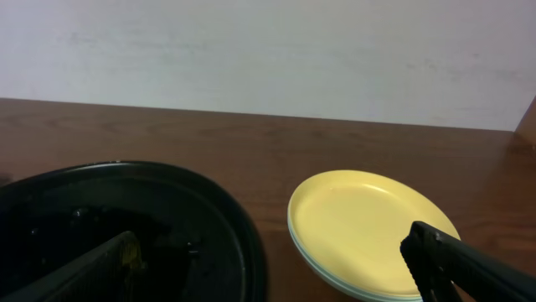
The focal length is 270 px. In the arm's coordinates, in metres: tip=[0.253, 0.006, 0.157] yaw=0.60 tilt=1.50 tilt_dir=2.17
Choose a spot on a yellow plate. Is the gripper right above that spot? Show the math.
Yellow plate: at (354, 210)
Where the gripper would land: below the image
Error right in the image ~ 0.120 m
Error up in the image ~ 0.204 m
Image right, in the arm's axes = (cos(yaw), sin(yaw)) = (cos(0.60), sin(0.60)) = (0.825, 0.565)
Image up, in the arm's axes = (-sin(yaw), cos(yaw)) = (-0.565, 0.825)
Move = error right * image right + error up * image up = 0.120 * (0.825, 0.565) + 0.204 * (-0.565, 0.825) = (-0.016, 0.236) m
New position = tip + move = (0.253, 0.006) + (-0.016, 0.236) = (0.237, 0.242) m
Length of the move = sqrt((-0.016)**2 + 0.236**2) = 0.237 m
Lined up (within 0.02 m)? 0.237 >= 0.02, so no
